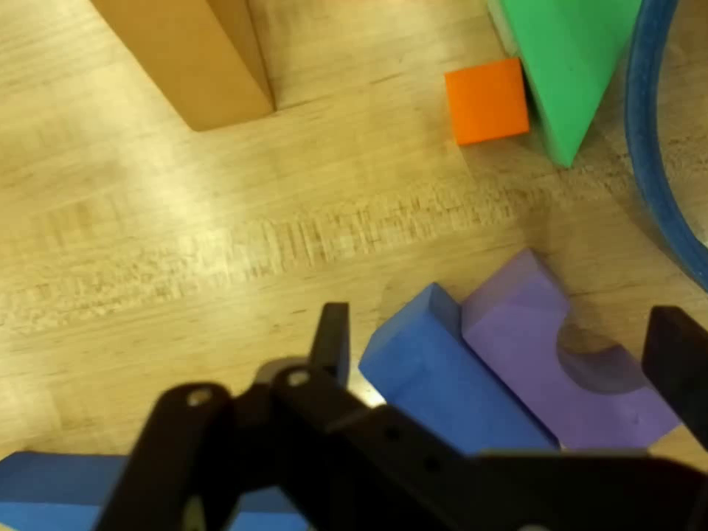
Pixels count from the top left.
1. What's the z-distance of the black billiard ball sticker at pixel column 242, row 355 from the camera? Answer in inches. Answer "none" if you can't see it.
none
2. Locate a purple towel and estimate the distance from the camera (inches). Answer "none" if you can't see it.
none
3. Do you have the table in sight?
yep
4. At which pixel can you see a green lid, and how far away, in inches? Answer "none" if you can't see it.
none
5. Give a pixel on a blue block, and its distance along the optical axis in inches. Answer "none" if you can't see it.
column 444, row 379, 7.6 in
